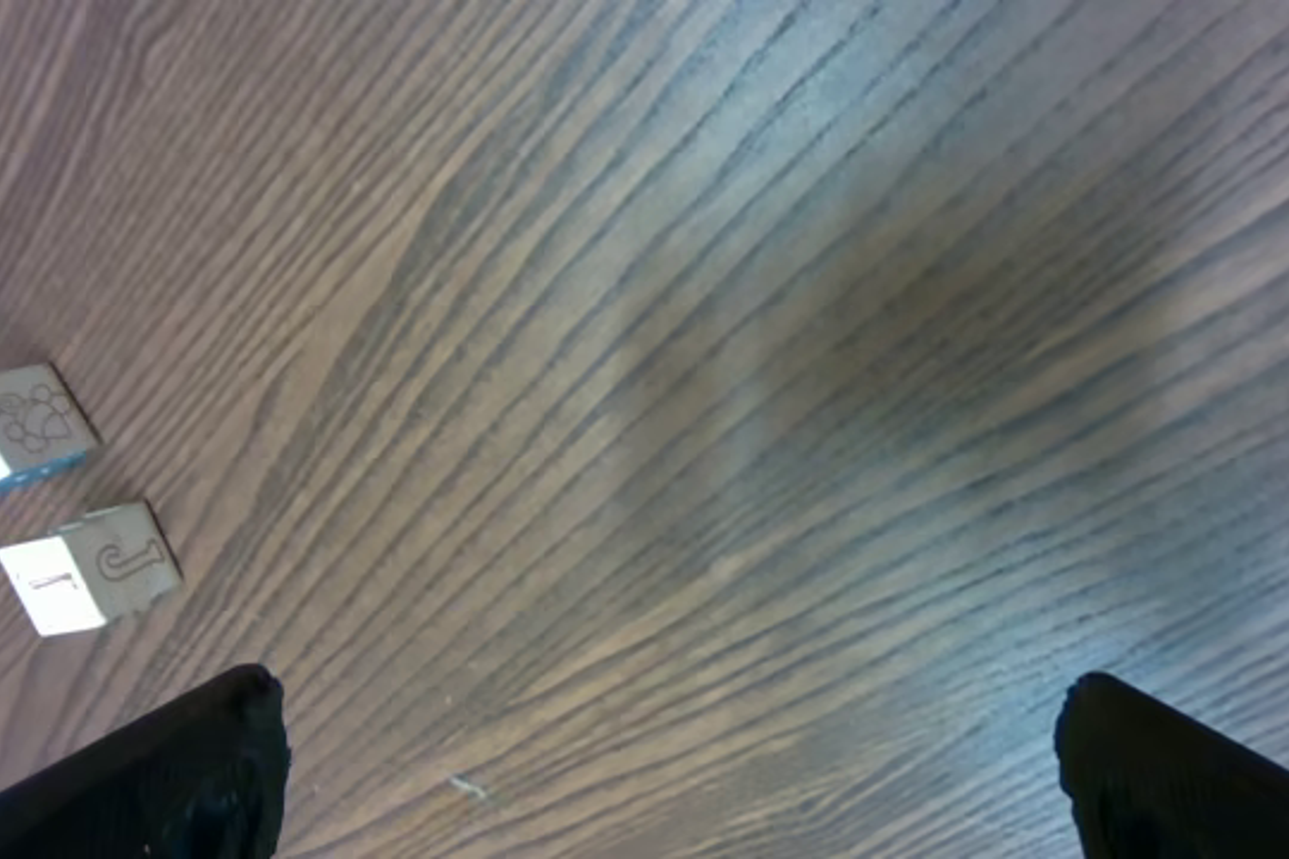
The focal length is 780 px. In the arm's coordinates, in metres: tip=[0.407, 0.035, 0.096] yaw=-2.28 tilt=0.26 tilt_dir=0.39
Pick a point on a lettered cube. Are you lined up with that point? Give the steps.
Lettered cube: pixel (89, 573)
Where the gripper would land: (789, 442)
Error right in the picture ~ -0.208 m
Error up in the picture ~ -0.053 m
Picture right, in the arm's axes = (cos(yaw), sin(yaw)) = (cos(-2.28), sin(-2.28)) = (-0.651, -0.759)
Picture up, in the arm's axes = (-sin(yaw), cos(yaw)) = (0.759, -0.651)
Move = error right * picture right + error up * picture up = -0.208 * (-0.651, -0.759) + (-0.053) * (0.759, -0.651) = (0.095, 0.192) m
New position = tip + move = (0.407, 0.035) + (0.095, 0.192) = (0.502, 0.227) m
Distance to move = sqrt(0.095**2 + 0.192**2) = 0.214 m
Lined up (within 0.02 m)? 0.214 >= 0.02, so no
